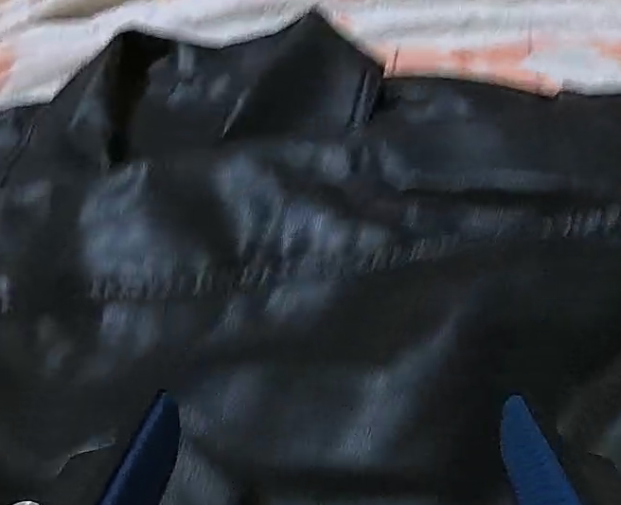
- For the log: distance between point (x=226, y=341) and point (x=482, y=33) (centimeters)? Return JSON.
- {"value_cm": 23.7}
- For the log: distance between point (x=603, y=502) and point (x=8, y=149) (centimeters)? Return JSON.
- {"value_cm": 32.6}
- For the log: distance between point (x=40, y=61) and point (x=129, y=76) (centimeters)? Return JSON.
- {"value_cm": 13.4}
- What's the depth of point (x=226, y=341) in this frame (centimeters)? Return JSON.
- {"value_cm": 17.8}
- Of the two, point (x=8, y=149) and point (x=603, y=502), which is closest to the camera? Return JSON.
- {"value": "point (x=603, y=502)"}
